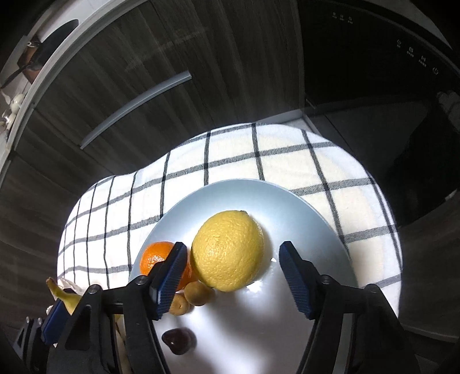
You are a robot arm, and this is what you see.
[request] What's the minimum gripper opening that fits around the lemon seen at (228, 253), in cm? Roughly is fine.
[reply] 5 cm
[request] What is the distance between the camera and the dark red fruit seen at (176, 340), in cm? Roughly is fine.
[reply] 12 cm
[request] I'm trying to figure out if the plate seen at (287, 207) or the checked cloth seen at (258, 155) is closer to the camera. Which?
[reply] the plate
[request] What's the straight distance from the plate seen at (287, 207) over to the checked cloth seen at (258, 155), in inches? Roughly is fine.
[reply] 3 in
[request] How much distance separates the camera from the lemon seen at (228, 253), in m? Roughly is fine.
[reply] 0.11 m
